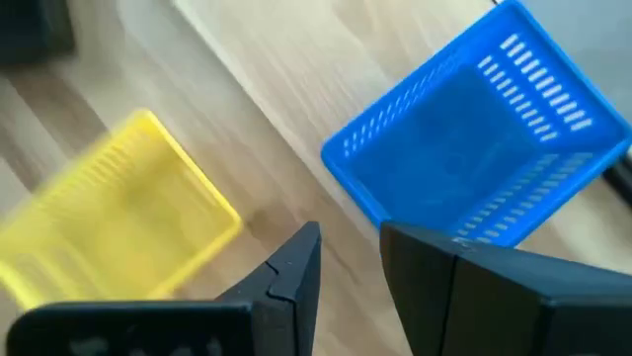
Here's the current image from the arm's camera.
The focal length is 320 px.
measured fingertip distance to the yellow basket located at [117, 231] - 26.0 centimeters
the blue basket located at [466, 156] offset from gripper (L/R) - Right by 10.8 centimeters
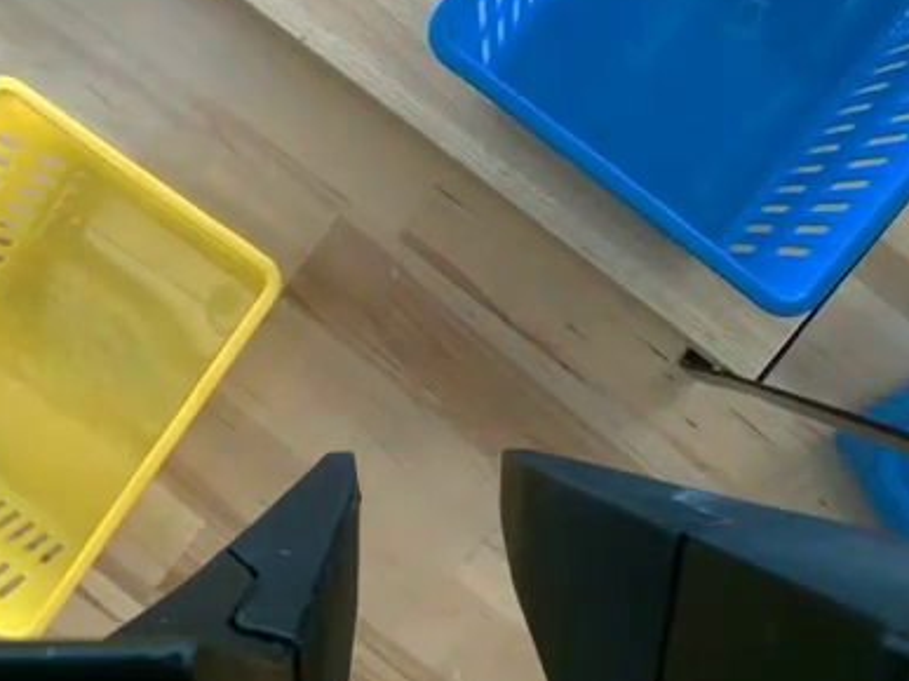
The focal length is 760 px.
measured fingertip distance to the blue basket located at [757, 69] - 21.4 centimeters
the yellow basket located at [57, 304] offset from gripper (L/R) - Left by 13.0 centimeters
